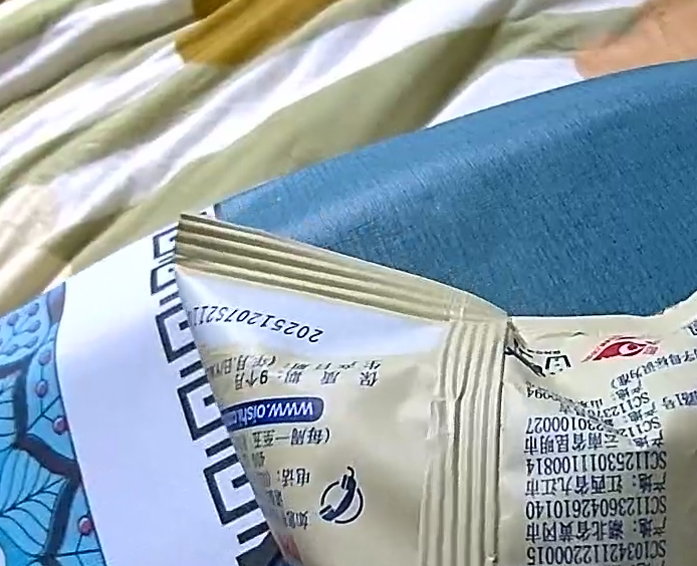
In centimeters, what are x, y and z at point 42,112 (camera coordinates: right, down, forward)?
(-31.2, -17.5, 55.0)

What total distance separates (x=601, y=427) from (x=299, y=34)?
1.620ft

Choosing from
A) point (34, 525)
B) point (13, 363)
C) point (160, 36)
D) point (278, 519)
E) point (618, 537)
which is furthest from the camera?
point (160, 36)

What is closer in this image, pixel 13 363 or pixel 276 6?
pixel 13 363

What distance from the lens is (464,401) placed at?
0.237 ft

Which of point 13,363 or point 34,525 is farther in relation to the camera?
point 13,363

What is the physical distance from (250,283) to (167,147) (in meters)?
0.409

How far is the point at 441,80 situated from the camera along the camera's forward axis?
0.437 m

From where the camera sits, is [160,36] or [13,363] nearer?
[13,363]

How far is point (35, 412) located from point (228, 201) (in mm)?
95

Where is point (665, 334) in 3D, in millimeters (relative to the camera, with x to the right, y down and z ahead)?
(41, 6, 73)

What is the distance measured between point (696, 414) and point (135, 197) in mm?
448

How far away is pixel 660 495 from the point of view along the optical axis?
0.059m

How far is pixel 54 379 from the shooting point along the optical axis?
0.579ft

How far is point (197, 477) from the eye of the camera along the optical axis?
15.2 cm

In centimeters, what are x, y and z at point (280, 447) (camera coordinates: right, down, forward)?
(-1.0, 2.1, 8.0)

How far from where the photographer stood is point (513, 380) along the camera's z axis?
73mm

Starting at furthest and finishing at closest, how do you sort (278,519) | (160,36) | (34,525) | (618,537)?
1. (160,36)
2. (34,525)
3. (278,519)
4. (618,537)

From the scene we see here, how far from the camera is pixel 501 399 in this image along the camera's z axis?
0.233ft

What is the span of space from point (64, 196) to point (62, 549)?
15.17 inches

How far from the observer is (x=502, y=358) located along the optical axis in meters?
0.077

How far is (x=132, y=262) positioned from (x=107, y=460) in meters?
0.070

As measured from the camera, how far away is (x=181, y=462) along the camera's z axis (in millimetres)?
155
